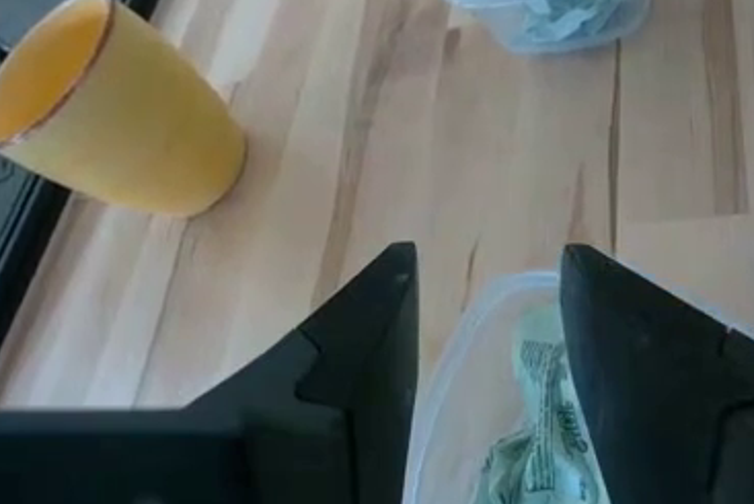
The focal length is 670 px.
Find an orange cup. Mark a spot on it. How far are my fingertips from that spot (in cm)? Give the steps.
Where the fingertips would meet: pixel (492, 273), depth: about 11.0 cm
Orange cup: pixel (103, 112), depth: about 28.3 cm
Forward = object depth - fingertip depth = 28.3 - 11.0 = 17.3 cm
Right of the fingertips: about -15.0 cm
Down from the fingertips: about -3.8 cm
Total distance = sqrt(forward^2 + right^2 + down^2) = sqrt(17.3^2 + (-15.0)^2 + (-3.8)^2) = 23.2 cm
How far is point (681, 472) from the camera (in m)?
0.066
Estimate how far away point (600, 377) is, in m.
0.087
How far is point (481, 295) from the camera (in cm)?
24.9
